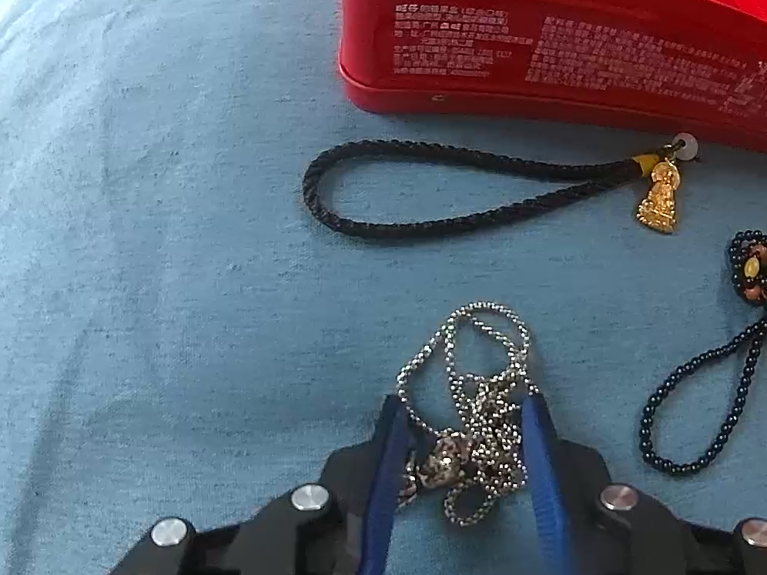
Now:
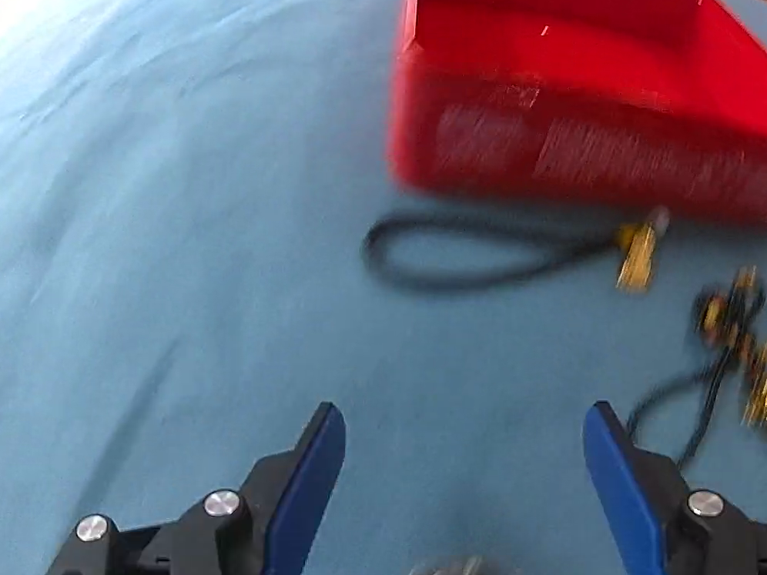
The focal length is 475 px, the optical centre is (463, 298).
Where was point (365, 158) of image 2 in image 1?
[312, 74]
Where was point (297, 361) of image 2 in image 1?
[223, 345]
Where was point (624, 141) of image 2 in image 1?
[644, 42]
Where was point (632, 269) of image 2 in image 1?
[654, 211]
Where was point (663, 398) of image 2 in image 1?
[694, 370]
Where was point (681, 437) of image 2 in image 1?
[712, 417]
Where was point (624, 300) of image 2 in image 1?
[645, 250]
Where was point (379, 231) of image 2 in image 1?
[323, 166]
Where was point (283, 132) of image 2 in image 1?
[216, 54]
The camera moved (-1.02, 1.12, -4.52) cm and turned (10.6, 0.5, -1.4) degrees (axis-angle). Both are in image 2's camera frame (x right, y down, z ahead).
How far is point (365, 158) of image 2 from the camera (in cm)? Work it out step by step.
Match in image 1: (312, 74)
Lens distortion: too large to triangulate
Depth ≈ 21.6 cm
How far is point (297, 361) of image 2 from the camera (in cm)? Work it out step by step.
Match in image 1: (223, 345)
Lens distortion: too large to triangulate
Depth ≈ 16.2 cm
